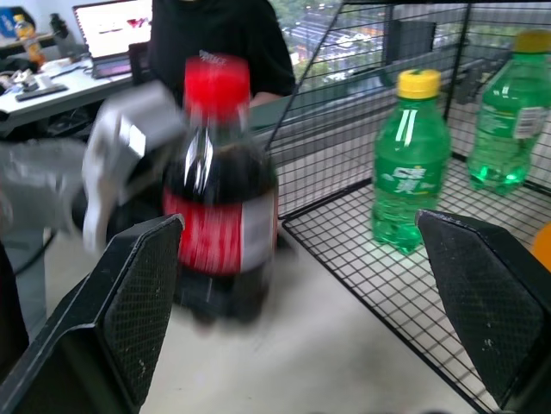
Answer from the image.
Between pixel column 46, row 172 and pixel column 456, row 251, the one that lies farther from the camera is pixel column 46, row 172.
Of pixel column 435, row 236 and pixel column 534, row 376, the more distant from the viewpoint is pixel column 435, row 236.
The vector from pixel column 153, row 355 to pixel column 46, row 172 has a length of 20.8 cm.
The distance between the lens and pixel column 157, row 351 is 7.8 cm.
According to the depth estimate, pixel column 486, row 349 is 7.1 cm from the camera.
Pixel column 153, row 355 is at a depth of 7.5 cm.
